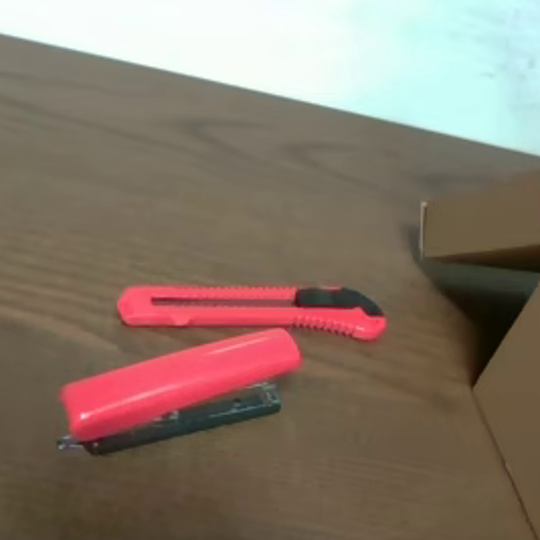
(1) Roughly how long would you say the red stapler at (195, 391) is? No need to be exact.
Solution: Measured end to end, the red stapler at (195, 391) is approximately 10 centimeters.
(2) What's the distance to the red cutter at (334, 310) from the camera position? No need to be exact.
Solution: The range from the camera to the red cutter at (334, 310) is 36 centimeters.
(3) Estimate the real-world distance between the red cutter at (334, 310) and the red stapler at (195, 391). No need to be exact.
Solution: The red cutter at (334, 310) and the red stapler at (195, 391) are 12 centimeters apart.
